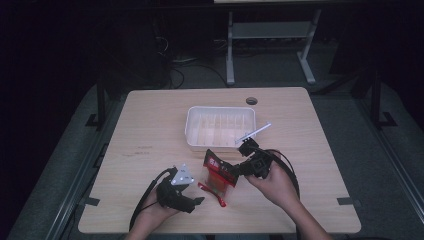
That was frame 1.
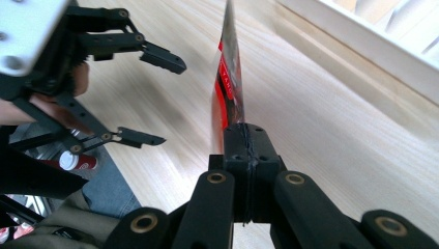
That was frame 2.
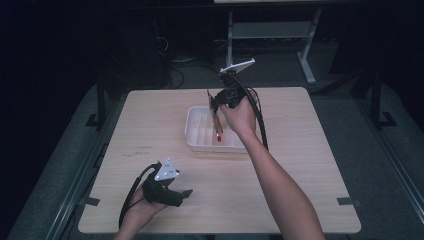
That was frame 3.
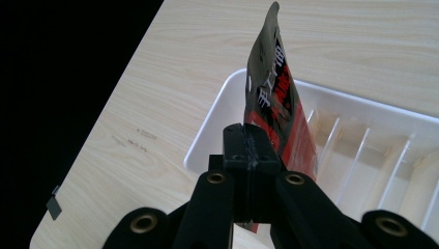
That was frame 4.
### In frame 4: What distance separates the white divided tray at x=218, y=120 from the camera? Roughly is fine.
24cm.

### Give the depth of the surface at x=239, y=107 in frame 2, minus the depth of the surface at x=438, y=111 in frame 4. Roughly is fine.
-12cm.

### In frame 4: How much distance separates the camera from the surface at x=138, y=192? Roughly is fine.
35cm.

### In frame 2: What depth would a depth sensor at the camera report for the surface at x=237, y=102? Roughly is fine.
11cm.

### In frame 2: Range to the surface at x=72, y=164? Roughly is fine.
115cm.

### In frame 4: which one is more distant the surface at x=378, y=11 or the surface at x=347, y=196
The surface at x=378, y=11.

